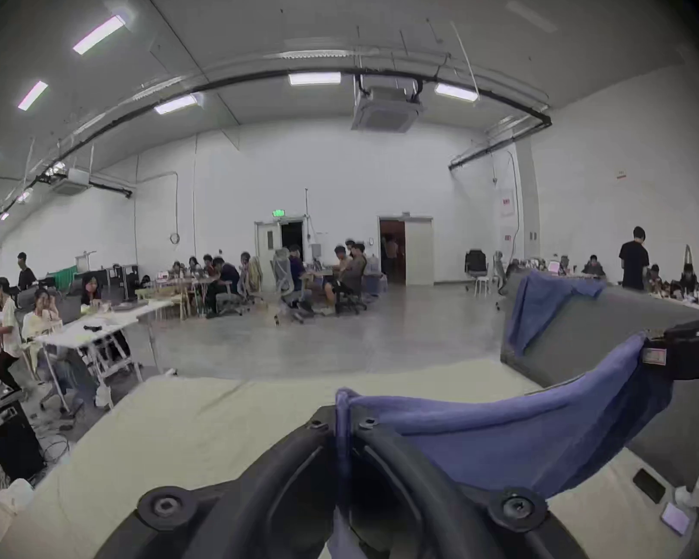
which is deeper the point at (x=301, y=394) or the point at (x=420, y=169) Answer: point at (x=420, y=169)
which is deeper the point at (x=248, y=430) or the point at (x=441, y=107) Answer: point at (x=441, y=107)
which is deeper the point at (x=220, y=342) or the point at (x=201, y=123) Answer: point at (x=201, y=123)
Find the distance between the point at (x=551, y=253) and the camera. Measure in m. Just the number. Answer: 5.66
